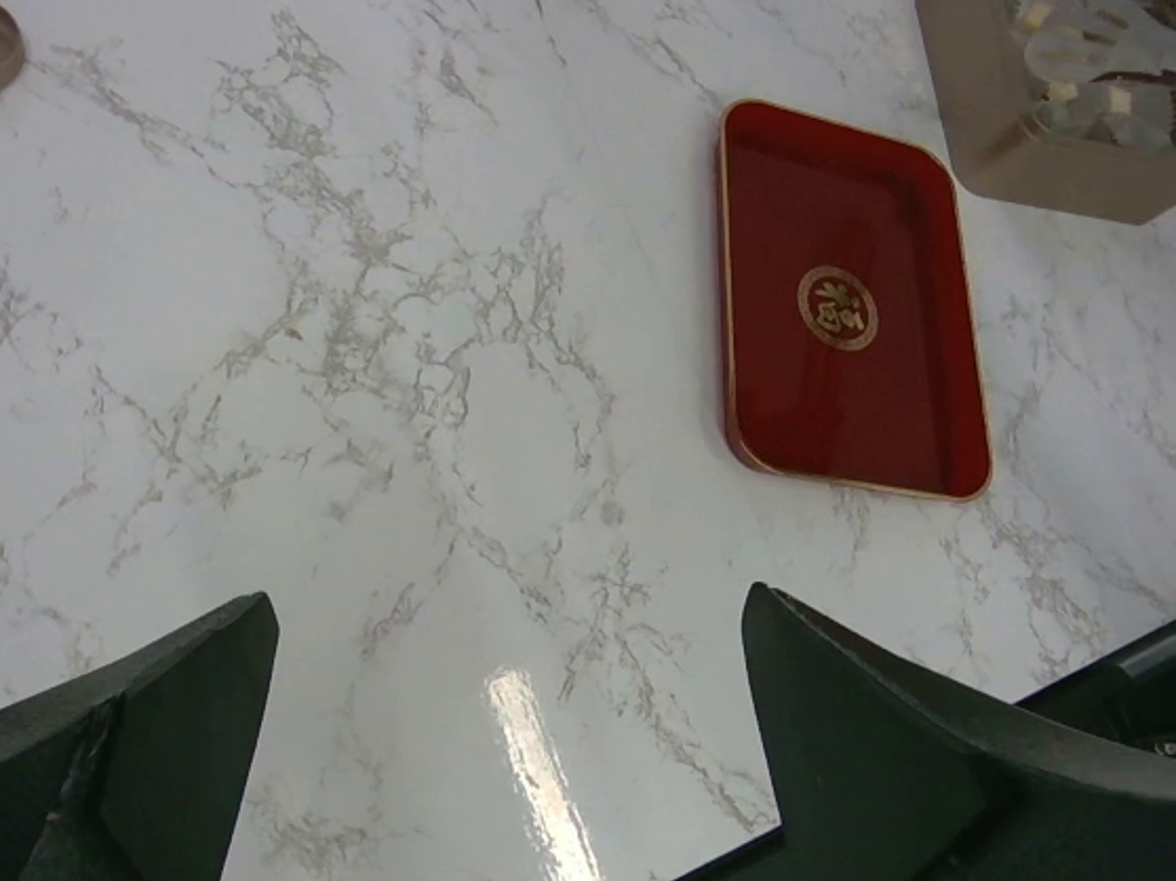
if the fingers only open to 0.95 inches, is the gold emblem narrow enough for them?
No
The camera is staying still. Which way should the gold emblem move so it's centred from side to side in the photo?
Left
